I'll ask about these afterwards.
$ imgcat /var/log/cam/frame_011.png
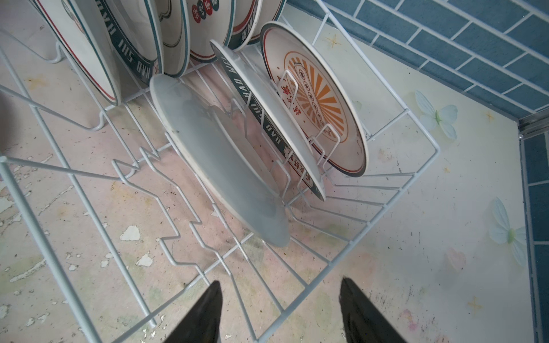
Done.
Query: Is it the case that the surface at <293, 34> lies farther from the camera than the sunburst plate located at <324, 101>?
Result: No.
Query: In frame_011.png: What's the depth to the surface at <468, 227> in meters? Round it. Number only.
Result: 0.34
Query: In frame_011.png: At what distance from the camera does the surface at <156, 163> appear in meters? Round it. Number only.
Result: 0.26
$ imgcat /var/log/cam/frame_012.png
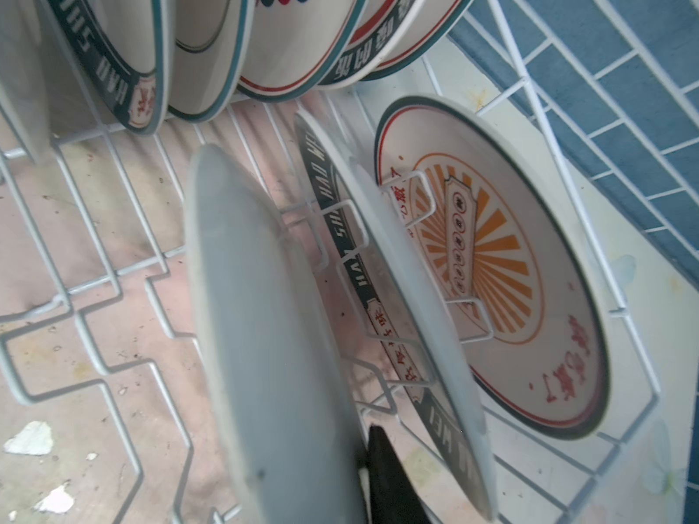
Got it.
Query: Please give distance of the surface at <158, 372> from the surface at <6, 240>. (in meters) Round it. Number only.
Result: 0.11
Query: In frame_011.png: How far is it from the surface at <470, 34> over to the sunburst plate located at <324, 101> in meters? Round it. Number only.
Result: 0.41
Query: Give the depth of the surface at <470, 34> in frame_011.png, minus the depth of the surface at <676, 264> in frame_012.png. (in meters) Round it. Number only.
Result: -0.12
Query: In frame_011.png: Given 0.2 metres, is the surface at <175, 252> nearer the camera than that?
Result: No.
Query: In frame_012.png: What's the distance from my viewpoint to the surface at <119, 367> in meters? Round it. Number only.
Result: 0.17
